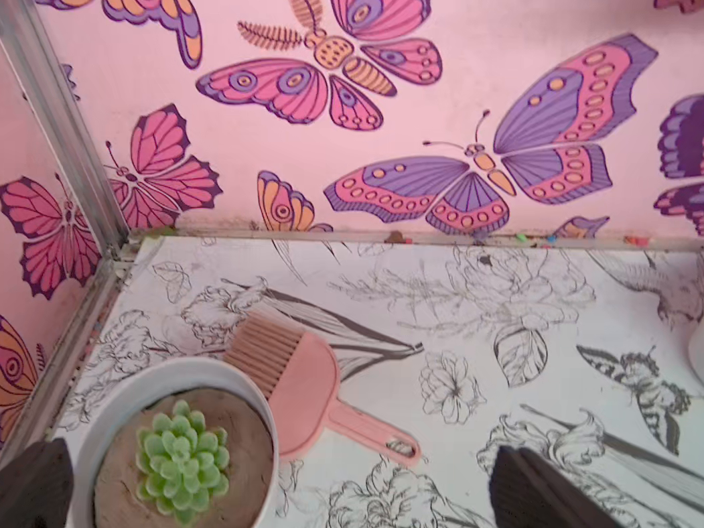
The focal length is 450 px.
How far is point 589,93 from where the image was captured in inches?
17.08

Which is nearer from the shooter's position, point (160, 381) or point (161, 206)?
point (160, 381)

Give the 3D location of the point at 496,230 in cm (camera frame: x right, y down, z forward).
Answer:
(15.9, -3.9, 54.5)

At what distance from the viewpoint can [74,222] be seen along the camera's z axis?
1.675ft

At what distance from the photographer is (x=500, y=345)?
45.2 centimetres

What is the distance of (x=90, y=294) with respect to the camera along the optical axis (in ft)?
1.691

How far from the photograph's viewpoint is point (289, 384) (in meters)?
0.418

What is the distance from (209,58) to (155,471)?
0.343 metres

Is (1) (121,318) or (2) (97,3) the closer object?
(2) (97,3)

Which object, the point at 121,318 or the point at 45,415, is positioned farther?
the point at 121,318

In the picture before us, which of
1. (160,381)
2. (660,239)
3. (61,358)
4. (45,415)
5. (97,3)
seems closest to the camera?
(160,381)

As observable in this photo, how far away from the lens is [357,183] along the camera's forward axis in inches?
20.13

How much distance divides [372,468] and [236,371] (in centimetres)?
14.3

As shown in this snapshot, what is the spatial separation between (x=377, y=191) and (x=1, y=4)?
41.5 cm

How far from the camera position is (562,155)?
47.8 centimetres

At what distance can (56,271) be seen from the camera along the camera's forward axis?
0.488 metres

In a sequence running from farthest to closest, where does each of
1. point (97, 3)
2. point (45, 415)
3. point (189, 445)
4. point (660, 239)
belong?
point (660, 239), point (45, 415), point (97, 3), point (189, 445)

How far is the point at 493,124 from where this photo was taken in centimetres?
45.7

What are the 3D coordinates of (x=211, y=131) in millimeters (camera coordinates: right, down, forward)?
(-158, -138, 475)

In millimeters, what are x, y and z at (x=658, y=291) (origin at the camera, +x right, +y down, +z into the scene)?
(292, 21, 494)

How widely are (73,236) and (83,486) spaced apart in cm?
34.5

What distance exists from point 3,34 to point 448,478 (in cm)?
54.7

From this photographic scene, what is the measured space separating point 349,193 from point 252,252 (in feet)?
0.431
